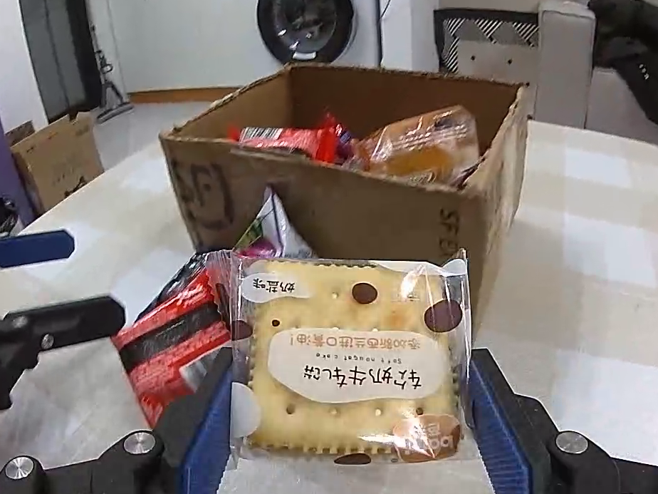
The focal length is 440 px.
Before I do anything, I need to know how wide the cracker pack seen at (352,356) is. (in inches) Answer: 2.5 inches.
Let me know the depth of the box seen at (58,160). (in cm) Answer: 140.8 centimeters.
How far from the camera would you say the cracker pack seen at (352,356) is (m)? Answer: 0.113 meters.
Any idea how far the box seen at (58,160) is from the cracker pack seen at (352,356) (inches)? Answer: 70.1 inches.
